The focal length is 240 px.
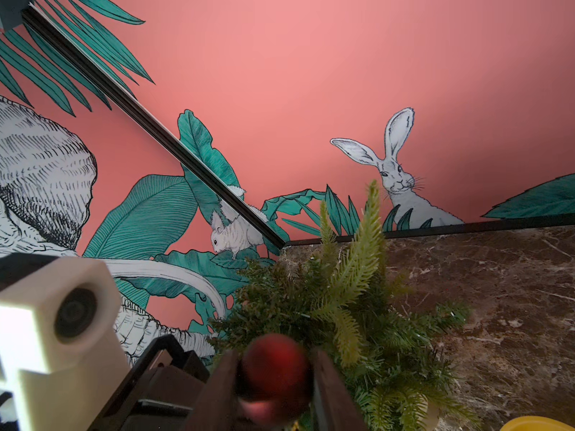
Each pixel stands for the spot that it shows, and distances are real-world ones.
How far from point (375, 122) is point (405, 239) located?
28.5 centimetres

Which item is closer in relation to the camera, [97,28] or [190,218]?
[97,28]

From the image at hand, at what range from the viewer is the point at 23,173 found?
509 mm

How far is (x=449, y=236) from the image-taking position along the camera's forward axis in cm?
54.2

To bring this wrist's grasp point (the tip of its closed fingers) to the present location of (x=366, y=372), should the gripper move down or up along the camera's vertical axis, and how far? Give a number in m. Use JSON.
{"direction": "down", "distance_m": 0.092}

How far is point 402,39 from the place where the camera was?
37.1cm

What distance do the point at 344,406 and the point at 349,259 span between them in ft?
0.494

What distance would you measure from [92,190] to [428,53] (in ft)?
2.510

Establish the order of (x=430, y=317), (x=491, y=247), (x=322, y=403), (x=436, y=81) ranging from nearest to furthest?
1. (x=322, y=403)
2. (x=430, y=317)
3. (x=436, y=81)
4. (x=491, y=247)

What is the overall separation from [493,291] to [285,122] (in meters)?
0.499

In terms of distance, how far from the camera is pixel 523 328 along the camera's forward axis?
388mm

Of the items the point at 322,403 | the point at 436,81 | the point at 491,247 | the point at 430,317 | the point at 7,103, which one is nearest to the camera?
the point at 322,403

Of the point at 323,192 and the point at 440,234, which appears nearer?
the point at 440,234

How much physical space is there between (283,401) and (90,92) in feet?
2.812

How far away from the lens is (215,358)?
0.231 meters

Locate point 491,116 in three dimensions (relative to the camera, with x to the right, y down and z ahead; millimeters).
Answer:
(313, -142, 398)

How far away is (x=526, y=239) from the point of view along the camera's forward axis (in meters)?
0.451

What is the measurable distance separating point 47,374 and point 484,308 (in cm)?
55.7

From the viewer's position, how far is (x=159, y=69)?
0.578 m

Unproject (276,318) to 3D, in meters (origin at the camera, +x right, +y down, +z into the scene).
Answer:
(-0.011, 0.086, 0.214)

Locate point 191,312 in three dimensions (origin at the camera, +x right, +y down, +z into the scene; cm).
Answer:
(-30.6, 28.7, 74.0)

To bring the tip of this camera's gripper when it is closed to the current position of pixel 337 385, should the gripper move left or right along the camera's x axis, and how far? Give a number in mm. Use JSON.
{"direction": "right", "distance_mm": 20}

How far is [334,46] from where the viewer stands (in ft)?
1.340

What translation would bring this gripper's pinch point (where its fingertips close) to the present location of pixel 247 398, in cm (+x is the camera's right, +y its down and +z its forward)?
(-0.8, 0.4, -1.6)

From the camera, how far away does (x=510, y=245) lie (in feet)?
1.514

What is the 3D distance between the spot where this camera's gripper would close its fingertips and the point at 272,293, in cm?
13.7
